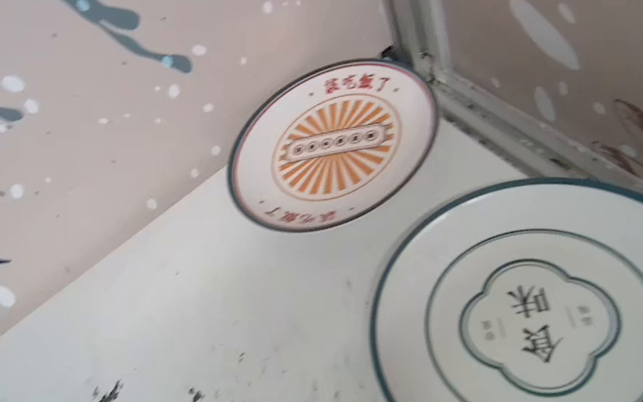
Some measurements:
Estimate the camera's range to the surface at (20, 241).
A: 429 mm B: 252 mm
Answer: A
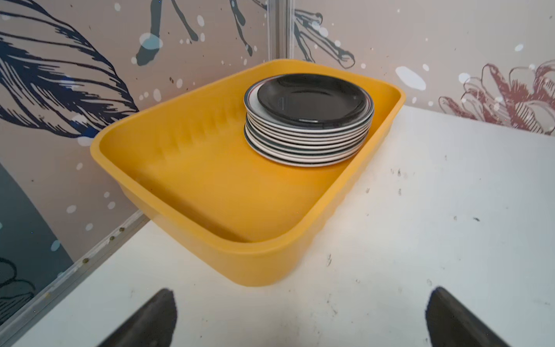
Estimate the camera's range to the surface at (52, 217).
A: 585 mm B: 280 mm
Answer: B
